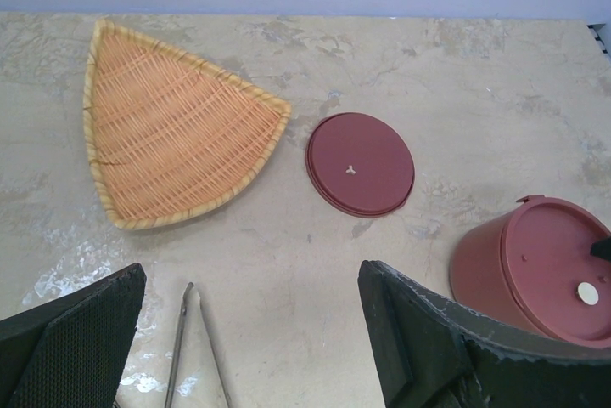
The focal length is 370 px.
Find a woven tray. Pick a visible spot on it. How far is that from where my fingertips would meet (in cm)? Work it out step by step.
Where the fingertips would meet: pixel (258, 266), depth ≈ 14.8 cm
Woven tray: pixel (185, 127), depth ≈ 42.3 cm
Ahead = object depth - fingertip depth = 42.3 - 14.8 = 27.5 cm
Right of the fingertips ≈ -9.8 cm
Down from the fingertips ≈ -11.5 cm
Straight-line distance = √(ahead² + right² + down²) = √(27.5² + (-9.8)² + (-11.5)²) = 31.4 cm
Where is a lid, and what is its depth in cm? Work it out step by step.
Pixel: (360, 165)
Opposite edges: (309, 140), (410, 190)
Size in the image = √((410 - 309)² + (190 - 140)²) = 113 px
Real size ≈ 14.0 cm
Depth = focal length × real size / size in the image = 370 × 14.0 / 113 = 45.8 cm
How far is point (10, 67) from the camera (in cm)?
41.5
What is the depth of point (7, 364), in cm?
6.5
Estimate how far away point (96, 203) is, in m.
0.382
